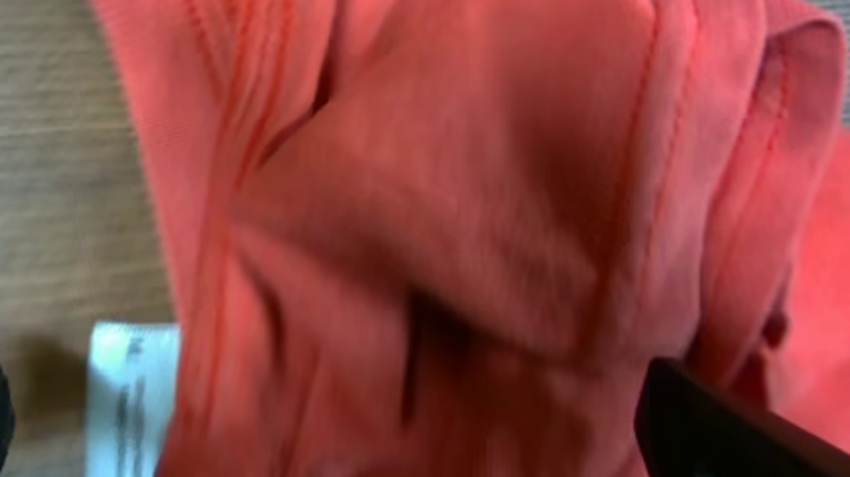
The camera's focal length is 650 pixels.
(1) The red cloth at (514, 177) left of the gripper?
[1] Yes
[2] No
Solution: 2
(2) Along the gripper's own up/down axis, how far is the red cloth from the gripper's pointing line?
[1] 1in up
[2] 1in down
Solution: 1
